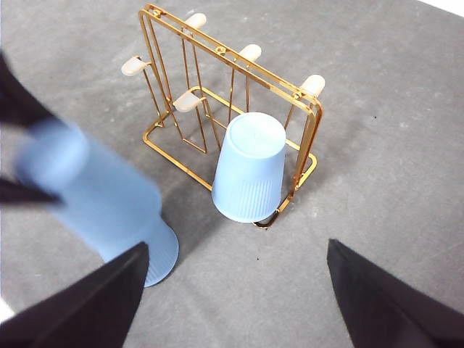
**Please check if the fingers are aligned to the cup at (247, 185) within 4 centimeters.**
No

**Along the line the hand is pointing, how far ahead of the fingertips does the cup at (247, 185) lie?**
182 millimeters

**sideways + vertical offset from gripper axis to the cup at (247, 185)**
Right: 9 millimeters and down: 52 millimeters

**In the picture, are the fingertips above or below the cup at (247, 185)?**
Below

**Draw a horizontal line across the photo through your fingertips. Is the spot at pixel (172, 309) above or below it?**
Below

